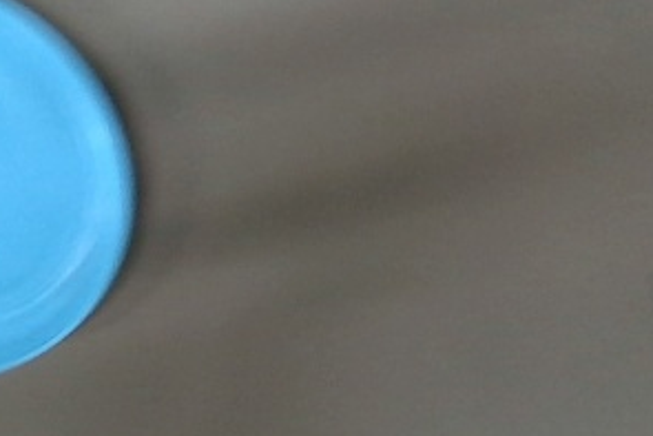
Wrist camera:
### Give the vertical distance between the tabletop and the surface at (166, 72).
approx. 0.0 centimeters

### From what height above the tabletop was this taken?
approx. 39.8 centimeters

